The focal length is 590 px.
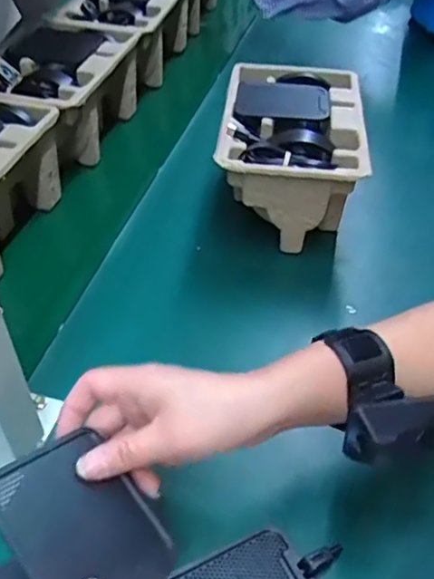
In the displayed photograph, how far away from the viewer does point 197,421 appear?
328 mm

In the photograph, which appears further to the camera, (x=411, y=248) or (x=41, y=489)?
(x=411, y=248)

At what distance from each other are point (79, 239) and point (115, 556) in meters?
0.507

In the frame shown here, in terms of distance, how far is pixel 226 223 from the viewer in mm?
629

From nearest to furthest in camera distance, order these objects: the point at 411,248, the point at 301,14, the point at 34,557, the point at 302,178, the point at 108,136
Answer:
1. the point at 34,557
2. the point at 302,178
3. the point at 411,248
4. the point at 108,136
5. the point at 301,14

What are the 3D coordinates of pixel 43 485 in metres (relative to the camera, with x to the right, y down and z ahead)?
(-0.096, 0.109, 0.329)

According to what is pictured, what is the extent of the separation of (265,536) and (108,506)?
123 millimetres

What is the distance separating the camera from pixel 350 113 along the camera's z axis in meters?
0.618

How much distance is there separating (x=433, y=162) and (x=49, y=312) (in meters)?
0.521

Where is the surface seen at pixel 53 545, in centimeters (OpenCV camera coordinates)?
(-8.6, 13.5, 31.2)

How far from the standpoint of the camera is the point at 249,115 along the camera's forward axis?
62.0 cm

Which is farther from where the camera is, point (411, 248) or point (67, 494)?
point (411, 248)

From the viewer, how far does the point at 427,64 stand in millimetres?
1026

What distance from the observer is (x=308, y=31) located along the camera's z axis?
3.217 feet

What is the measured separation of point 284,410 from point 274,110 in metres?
0.381

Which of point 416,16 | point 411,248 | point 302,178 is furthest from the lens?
point 416,16

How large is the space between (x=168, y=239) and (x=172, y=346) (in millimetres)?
114

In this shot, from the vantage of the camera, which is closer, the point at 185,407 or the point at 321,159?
the point at 185,407

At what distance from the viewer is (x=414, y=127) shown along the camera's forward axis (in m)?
0.810

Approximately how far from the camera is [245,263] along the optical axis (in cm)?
62.4

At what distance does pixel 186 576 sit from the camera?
0.374 m

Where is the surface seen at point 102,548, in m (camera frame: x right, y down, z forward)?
(-0.062, 0.142, 0.321)
